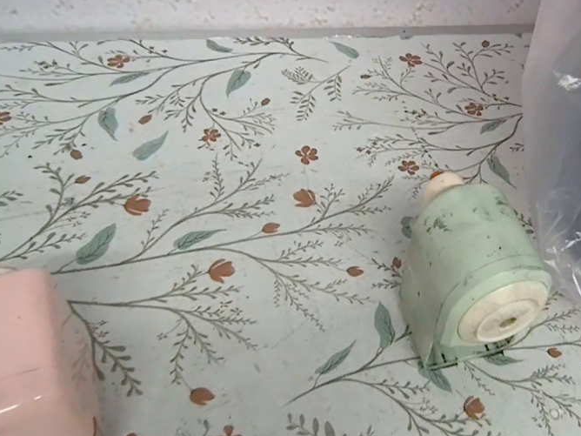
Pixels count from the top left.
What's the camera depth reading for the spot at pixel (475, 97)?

The z-distance from the camera to the spot at pixel (475, 97) is 18.0 inches.

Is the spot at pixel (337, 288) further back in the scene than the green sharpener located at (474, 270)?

Yep.

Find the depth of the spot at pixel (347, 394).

The spot at pixel (347, 394) has a depth from the camera of 12.3 inches.

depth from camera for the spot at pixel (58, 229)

From the lens, the spot at pixel (58, 229) is about 15.3 inches away.

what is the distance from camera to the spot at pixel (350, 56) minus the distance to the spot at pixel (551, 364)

The difference in camera distance, the spot at pixel (350, 56) minus the spot at pixel (551, 364), is 7.0 inches.

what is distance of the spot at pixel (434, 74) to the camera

The spot at pixel (434, 74) lies at roughly 18.7 inches from the camera.

